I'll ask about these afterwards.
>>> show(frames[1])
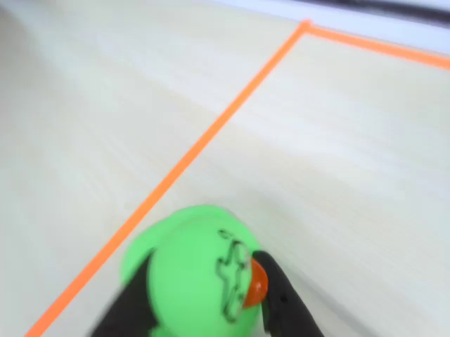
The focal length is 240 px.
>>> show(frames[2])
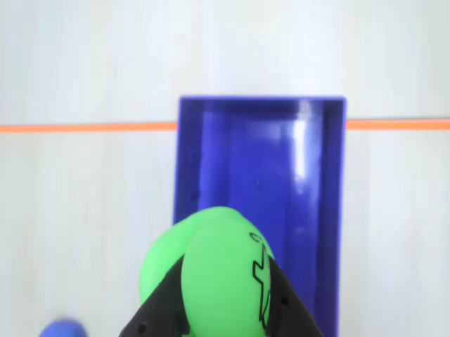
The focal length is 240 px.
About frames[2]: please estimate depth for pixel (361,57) ~22.4cm.
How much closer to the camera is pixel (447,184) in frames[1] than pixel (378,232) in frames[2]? 6.7cm.
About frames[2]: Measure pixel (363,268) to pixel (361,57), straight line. ~18.8cm.
